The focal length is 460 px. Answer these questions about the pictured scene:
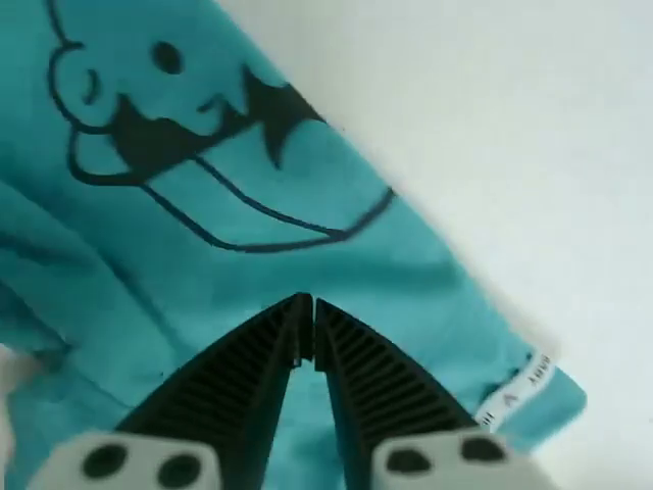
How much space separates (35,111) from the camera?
15.9 cm

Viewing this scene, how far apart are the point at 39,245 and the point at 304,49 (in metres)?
0.118

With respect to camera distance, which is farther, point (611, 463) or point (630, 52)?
point (611, 463)

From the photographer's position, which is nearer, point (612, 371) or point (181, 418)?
point (181, 418)

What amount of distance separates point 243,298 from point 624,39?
18.1cm

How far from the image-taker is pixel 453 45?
17.3cm

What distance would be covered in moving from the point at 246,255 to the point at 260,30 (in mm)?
81

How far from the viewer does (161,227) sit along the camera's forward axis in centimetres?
17.0

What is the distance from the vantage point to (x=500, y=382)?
0.642ft

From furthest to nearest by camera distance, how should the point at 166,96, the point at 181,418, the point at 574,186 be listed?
the point at 574,186 → the point at 166,96 → the point at 181,418

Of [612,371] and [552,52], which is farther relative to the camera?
[612,371]

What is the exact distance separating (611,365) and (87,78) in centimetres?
24.0

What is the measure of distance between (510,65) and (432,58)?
1.23 inches

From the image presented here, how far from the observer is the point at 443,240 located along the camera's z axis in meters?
0.185

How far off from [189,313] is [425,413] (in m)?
0.114

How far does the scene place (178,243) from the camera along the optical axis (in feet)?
0.562

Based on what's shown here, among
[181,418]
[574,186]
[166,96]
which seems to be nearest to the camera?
[181,418]

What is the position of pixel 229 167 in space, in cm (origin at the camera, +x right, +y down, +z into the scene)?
(-3.9, -2.8, 16.9)

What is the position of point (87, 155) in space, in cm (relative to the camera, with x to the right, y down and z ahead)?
(-8.8, -3.2, 16.3)

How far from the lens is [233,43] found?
16.2 cm

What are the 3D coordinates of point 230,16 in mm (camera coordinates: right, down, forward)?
(-37, -80, 161)

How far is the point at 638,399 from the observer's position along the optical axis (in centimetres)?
21.0

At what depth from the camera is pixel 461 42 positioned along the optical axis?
0.173m
